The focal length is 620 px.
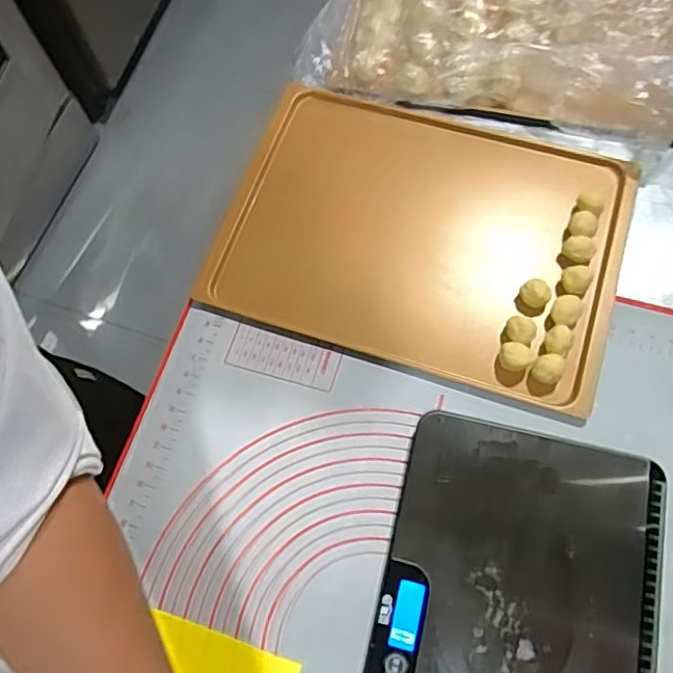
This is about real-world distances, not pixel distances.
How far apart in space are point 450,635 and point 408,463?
155 millimetres

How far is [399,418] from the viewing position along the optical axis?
2.065 feet

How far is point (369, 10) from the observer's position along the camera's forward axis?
31.36 inches

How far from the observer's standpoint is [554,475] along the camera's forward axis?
580 millimetres

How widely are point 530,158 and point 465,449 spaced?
0.365m

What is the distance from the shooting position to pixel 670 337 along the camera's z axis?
652mm

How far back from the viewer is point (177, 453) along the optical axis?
62.8 cm

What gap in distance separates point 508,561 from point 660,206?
17.55 inches

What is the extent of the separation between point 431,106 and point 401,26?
11.0 centimetres

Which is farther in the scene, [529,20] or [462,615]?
[529,20]

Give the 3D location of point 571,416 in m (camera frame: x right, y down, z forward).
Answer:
(0.235, 0.081, 0.621)

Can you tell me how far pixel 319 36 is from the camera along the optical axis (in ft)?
2.575

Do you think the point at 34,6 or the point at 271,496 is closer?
the point at 271,496

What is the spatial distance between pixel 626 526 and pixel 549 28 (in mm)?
599

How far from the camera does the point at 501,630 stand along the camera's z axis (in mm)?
530

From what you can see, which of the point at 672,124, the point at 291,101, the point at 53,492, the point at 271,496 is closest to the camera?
the point at 53,492

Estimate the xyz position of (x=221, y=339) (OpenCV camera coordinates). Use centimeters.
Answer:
(-12.4, 0.3, 67.2)

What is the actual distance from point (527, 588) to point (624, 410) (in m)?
0.207

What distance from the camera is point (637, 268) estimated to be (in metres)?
0.686

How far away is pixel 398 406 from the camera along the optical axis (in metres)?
0.635

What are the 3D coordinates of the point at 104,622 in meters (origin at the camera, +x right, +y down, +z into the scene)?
(-0.116, 0.143, 0.310)

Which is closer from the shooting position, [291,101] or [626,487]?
[626,487]

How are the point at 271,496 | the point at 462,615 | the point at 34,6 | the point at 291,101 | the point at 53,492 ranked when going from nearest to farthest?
the point at 53,492
the point at 462,615
the point at 271,496
the point at 291,101
the point at 34,6
